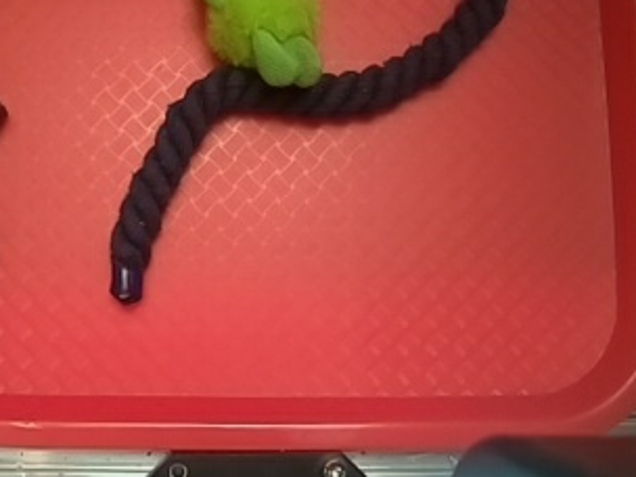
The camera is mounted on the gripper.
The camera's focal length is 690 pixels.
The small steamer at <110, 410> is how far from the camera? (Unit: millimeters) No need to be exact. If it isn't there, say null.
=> null
What's the depth to the red plastic tray at <174, 383>? (Unit: millimeters) No need to be exact. If it isn't there, say null.
=> 277
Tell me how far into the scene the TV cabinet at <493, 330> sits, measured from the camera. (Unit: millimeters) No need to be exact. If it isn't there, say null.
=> null
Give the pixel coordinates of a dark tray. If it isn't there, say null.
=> null
